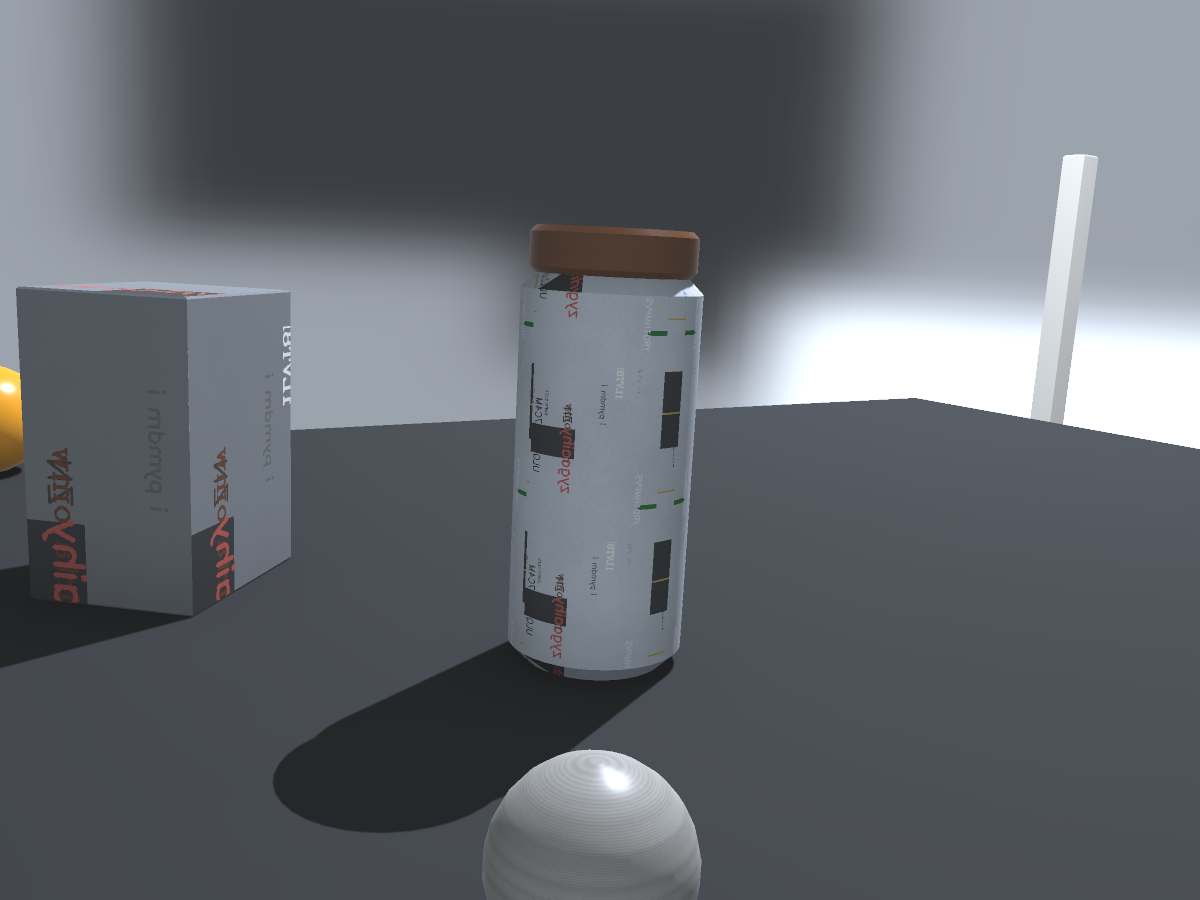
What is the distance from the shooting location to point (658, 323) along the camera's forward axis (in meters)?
0.331

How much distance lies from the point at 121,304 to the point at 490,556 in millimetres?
190

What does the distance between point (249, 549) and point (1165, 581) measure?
0.413 meters

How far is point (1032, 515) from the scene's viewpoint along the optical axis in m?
0.627

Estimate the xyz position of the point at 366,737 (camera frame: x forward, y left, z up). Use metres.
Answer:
(0.307, 0.066, -0.082)

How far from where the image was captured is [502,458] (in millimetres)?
712

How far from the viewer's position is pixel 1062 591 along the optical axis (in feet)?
1.580

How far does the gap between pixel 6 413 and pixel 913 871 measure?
0.518 m

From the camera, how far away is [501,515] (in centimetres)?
56.3

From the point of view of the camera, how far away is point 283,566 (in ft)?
1.505

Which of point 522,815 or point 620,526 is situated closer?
point 522,815

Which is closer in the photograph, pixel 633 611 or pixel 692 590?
pixel 633 611

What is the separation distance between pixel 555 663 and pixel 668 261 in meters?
0.134

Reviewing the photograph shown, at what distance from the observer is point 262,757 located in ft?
0.958

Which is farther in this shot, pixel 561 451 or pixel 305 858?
pixel 561 451

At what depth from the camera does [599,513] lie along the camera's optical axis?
33.9cm

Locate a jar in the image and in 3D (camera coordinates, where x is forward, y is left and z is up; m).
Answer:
(603, 448), at (0.335, -0.001, 0.000)

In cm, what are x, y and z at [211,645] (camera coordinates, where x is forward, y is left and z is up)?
(36.8, 13.3, -6.7)
